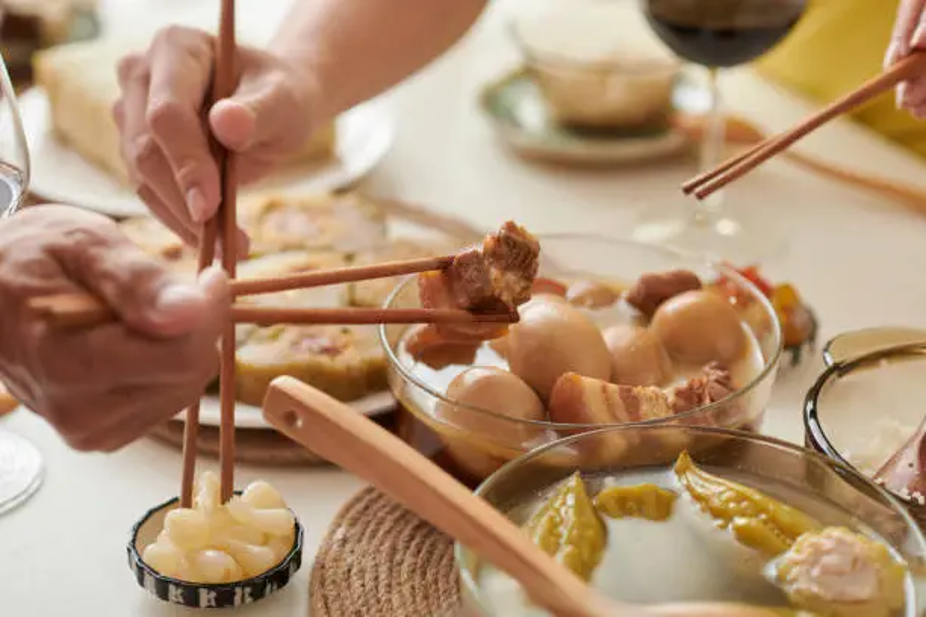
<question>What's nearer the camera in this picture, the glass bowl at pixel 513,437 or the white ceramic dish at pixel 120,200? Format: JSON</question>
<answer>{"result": "glass bowl"}</answer>
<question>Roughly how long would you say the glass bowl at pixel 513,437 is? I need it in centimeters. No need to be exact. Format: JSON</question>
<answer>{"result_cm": 18}</answer>
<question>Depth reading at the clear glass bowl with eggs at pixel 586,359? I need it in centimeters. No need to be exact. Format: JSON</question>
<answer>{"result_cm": 94}</answer>
